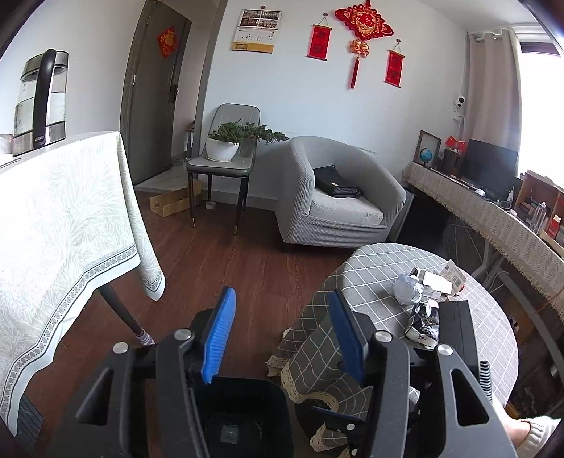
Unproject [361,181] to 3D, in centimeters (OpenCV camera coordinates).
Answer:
(55.0, -33.1, 144.7)

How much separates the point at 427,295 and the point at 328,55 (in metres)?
1.70

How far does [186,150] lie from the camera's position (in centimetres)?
299.1

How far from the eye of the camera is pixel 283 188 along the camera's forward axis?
1.31 m

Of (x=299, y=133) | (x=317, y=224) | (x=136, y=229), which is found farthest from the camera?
(x=299, y=133)

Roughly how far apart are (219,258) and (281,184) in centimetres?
59.6

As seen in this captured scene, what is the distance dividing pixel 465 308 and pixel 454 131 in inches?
85.84

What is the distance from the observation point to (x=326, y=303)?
1.502 ft

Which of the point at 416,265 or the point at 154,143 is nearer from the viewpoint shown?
the point at 416,265

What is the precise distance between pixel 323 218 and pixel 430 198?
1.02 m

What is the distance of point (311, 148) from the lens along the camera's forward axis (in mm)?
1494

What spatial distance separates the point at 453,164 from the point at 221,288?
77.67 inches

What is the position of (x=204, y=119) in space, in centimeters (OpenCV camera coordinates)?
(-60.5, -86.5, 152.7)

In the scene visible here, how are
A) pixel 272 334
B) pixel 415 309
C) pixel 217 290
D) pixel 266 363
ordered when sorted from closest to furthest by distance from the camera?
pixel 415 309 < pixel 266 363 < pixel 272 334 < pixel 217 290

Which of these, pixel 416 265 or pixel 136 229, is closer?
pixel 136 229

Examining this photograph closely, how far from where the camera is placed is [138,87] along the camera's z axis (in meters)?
1.49

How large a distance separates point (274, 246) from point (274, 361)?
844 millimetres

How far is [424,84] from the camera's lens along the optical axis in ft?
4.24

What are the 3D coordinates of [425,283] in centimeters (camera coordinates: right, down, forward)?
(25.6, 9.6, 33.0)

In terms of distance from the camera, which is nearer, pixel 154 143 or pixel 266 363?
pixel 266 363

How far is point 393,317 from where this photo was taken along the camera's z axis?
12.18 inches

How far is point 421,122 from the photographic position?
145.9 centimetres

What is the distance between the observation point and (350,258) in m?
0.45
